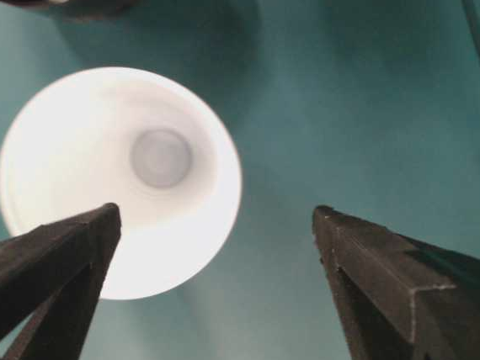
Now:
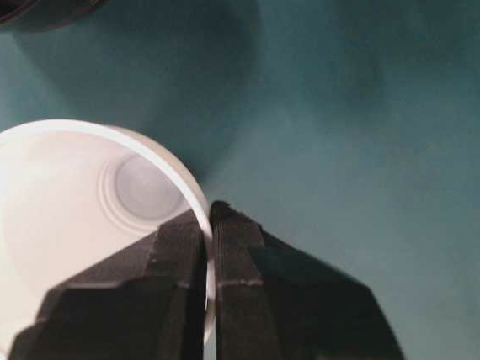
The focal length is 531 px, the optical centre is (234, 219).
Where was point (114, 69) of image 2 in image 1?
[139, 58]
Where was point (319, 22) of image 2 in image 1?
[312, 29]
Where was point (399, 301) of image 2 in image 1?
hidden
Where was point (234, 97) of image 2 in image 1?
[238, 87]
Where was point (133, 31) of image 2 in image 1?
[158, 28]
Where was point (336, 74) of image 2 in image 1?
[324, 72]
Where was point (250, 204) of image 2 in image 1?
[247, 181]
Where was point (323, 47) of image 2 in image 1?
[315, 50]
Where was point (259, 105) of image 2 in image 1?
[259, 95]
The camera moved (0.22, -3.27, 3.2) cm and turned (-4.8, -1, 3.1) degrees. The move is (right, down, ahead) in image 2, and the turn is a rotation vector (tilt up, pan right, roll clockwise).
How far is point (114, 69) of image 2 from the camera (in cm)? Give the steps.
In image 1: (139, 58)
Lens distortion: small
Corrected for the turn = (139, 58) rotated by (4.8, 1, -3.1) degrees = (136, 14)
Parallax in y = 14 - 69 = -55 px
Pixels from centre = 14 - 219 = -205 px
Depth = (focal length × move down - pixels from centre × move ahead) / parallax = (531 × (-3.27) - (-205) × 3.2) / (-55) = (-1736.37 - (-656)) / (-55) = -1080.37 / (-55) = 19.6 cm
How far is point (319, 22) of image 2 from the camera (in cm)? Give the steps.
In image 1: (312, 29)
Lens distortion: small
Corrected for the turn = (312, 29) rotated by (4.8, 1, -3.1) degrees = (312, -28)
Parallax in y = -28 - 22 = -50 px
Pixels from centre = -28 - 219 = -247 px
Depth = (focal length × move down - pixels from centre × move ahead) / parallax = (531 × (-3.27) - (-247) × 3.2) / (-50) = (-1736.37 - (-790.4)) / (-50) = -945.97 / (-50) = 18.9 cm
